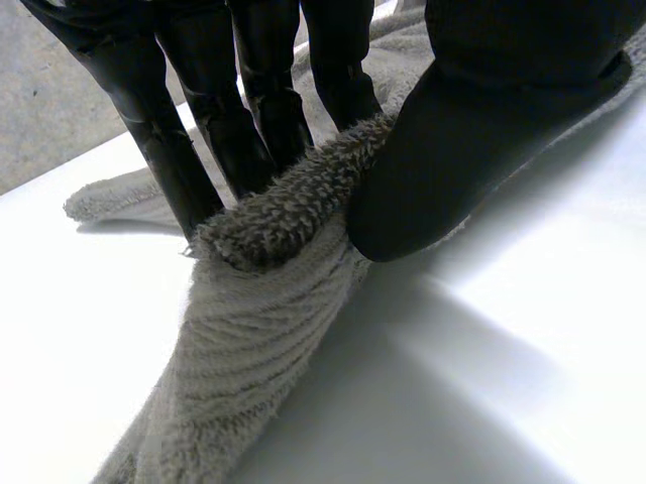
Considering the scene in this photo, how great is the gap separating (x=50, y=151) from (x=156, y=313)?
0.439m

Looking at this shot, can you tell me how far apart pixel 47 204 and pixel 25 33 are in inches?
9.64

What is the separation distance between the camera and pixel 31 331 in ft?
1.067

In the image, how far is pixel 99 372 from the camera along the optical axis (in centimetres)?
28.2

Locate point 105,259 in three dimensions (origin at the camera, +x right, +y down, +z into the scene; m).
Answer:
(-0.209, 0.014, 0.377)

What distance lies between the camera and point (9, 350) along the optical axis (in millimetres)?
313

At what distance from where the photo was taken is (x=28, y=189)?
55.6cm

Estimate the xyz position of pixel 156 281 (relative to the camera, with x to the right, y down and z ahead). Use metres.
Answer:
(-0.144, 0.031, 0.340)

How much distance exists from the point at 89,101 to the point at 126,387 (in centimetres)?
50.7

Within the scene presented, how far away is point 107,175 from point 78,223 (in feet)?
0.342

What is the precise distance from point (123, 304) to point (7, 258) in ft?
0.625

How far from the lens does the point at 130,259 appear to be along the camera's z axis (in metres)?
0.369

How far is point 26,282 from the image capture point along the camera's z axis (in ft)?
1.232

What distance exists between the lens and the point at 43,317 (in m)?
0.335

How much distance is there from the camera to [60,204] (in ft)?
1.606

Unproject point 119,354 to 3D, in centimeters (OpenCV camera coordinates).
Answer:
(-15.1, 8.1, 29.1)

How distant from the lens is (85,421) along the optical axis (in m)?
0.256
